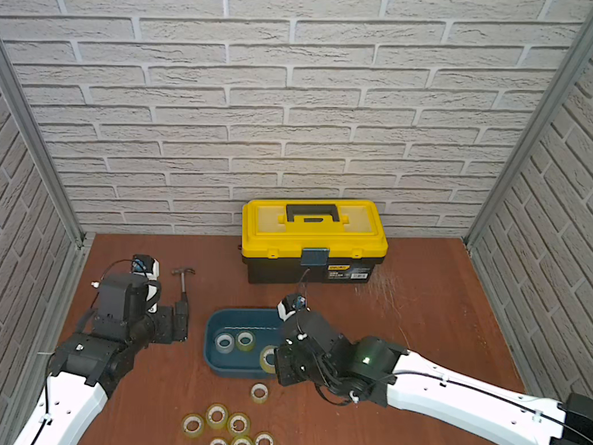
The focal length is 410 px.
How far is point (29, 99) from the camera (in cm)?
94.4
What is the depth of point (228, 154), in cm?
106.1
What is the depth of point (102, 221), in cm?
123.6
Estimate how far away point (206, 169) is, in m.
1.098
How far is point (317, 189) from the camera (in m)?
1.137
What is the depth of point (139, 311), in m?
0.581
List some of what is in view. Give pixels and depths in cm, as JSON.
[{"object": "yellow black toolbox", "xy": [283, 240], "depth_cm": 100.7}, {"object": "yellow tape roll two", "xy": [192, 425], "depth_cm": 87.9}, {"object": "yellow tape roll three", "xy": [217, 415], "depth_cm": 89.0}, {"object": "grey claw hammer", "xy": [183, 272], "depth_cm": 113.8}]
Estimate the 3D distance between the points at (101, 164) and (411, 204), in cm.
86.0
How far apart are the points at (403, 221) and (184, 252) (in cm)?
65.3
